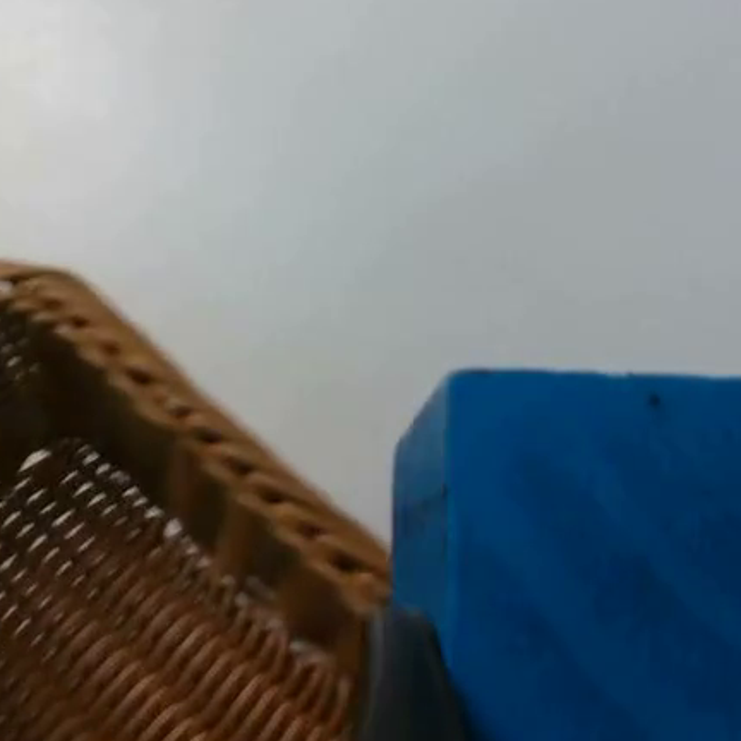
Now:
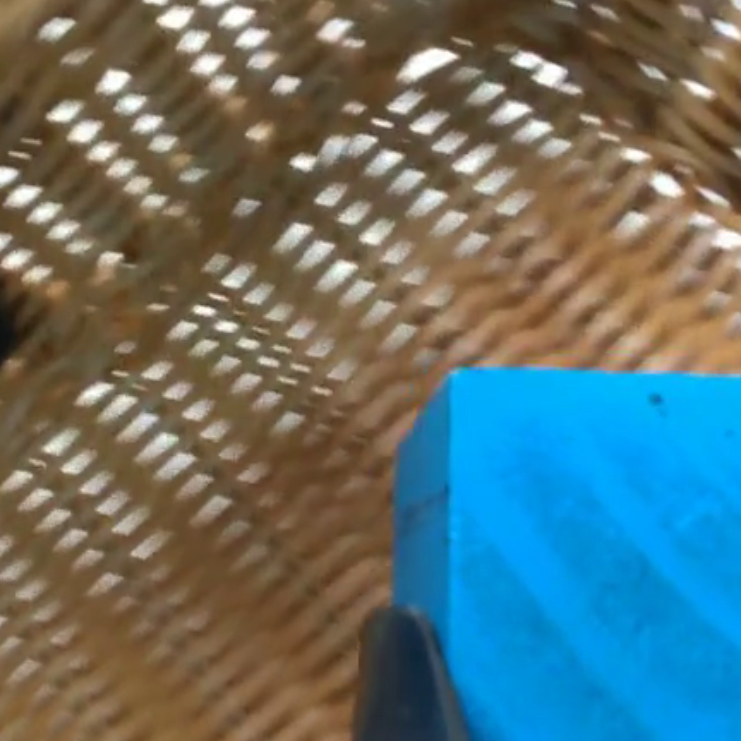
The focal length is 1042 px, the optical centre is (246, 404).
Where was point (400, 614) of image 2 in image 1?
on the gripper
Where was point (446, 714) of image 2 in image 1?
on the gripper
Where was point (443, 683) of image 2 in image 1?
on the gripper
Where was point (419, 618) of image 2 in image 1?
on the gripper
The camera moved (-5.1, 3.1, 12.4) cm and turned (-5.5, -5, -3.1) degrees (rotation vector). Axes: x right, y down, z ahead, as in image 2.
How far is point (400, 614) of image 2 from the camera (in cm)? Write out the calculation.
Same point in image 1: it moves with the camera, so can't triangulate
Estimated depth ≈ 11.3 cm
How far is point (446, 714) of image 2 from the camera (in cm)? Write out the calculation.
Same point in image 1: it moves with the camera, so can't triangulate
Estimated depth ≈ 9.2 cm
